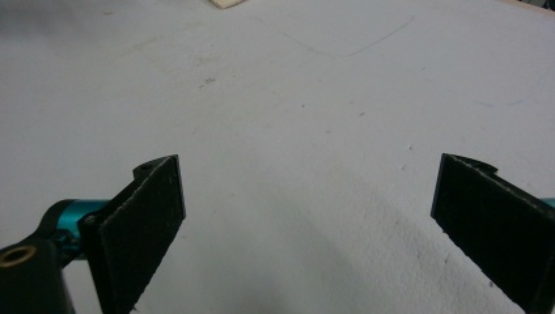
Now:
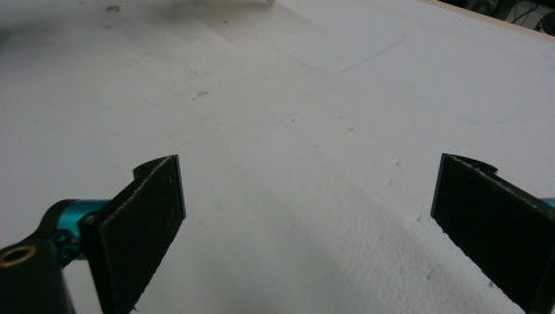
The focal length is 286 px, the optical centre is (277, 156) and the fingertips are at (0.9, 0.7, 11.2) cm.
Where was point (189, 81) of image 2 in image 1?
[194, 68]
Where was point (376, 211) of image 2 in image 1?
[391, 196]
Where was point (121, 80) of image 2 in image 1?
[124, 68]
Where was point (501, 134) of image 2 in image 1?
[516, 116]
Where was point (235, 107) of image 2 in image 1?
[243, 94]
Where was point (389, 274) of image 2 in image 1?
[397, 270]
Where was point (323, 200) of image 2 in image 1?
[336, 188]
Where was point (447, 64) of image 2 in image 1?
[456, 46]
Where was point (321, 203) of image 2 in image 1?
[334, 191]
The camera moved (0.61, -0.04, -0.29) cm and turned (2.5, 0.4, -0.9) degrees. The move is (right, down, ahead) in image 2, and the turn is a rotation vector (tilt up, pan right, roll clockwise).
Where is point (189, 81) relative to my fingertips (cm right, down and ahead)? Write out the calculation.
Same point in image 1: (194, 68)
Lens distortion: small
Without the rotation = (194, 68) rotated by (-2.5, -0.4, 0.9) degrees = (194, 80)
Disparity in x = 194 − 189 = 5 px, too small to triangulate
Depth ≈ 25.6 cm
Right of the camera = (x − centre x) × depth / focal length = (189 − 277) × 25.6 / 286 = -7.9 cm
Down from the camera = (y − centre y) × depth / focal length = (81 − 156) × 25.6 / 286 = -6.7 cm
From the fingertips = (right, down, depth) − fingertips = (-7.9, -6.7, 25.6) − (0.9, 0.7, 11.2) = (-8.8, -7.4, 14.4) cm
Is that point where the fingertips would close? no
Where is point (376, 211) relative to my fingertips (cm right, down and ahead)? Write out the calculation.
Same point in image 1: (391, 196)
Lens distortion: small
Without the rotation = (391, 196) rotated by (-2.5, -0.4, 0.9) degrees = (389, 210)
Disparity in x = 389 − 376 = 13 px
Pixels from centre = 389 − 277 = 112 px
Depth = (focal length × move right − pixels from centre × move ahead) / disparity = (286 × 0.61 − 112 × (-0.29)) / 13 = (174.46 − (-32.48)) / 13 = 206.94 / 13 = 15.9 cm
Right of the camera = (x − centre x) × depth / focal length = (376 − 277) × 15.9 / 286 = 5.5 cm
Down from the camera = (y − centre y) × depth / focal length = (211 − 156) × 15.9 / 286 = 3.1 cm
From the fingertips = (right, down, depth) − fingertips = (5.5, 3.1, 15.9) − (0.9, 0.7, 11.2) = (4.6, 2.4, 4.7) cm
Is that point where the fingertips would close? no
